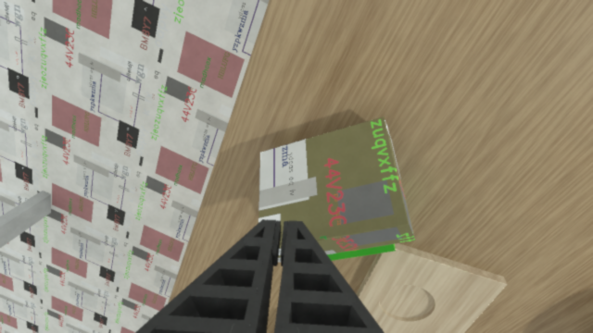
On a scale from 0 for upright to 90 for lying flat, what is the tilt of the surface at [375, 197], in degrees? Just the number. 32
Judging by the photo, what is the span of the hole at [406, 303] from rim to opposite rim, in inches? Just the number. 1.9
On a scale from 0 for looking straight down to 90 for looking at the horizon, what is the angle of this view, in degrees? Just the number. 31
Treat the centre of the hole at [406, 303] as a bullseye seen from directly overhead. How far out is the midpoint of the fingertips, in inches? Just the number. 7.6
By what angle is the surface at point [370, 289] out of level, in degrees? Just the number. 0
